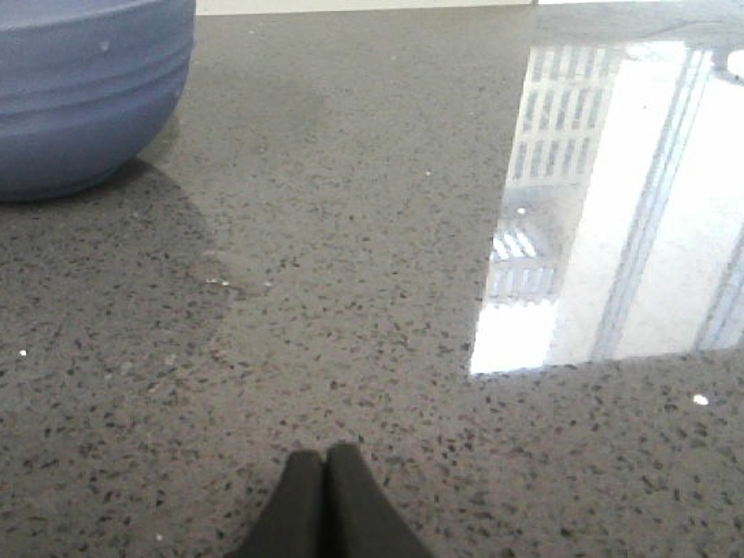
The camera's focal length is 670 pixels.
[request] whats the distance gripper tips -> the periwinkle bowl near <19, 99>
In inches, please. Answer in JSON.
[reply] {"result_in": 6.8}
